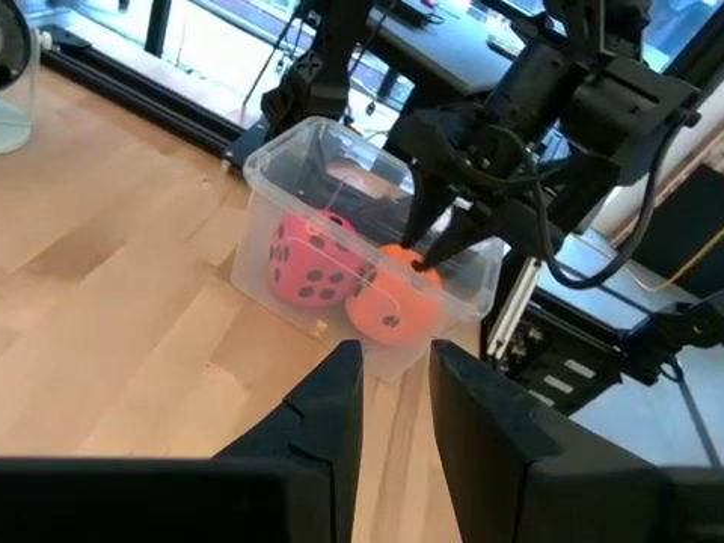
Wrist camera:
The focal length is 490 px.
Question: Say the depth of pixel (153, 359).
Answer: ~42.7 cm

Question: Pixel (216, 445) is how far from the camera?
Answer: ~40.1 cm

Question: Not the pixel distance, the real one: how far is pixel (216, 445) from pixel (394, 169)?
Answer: ~34.1 cm

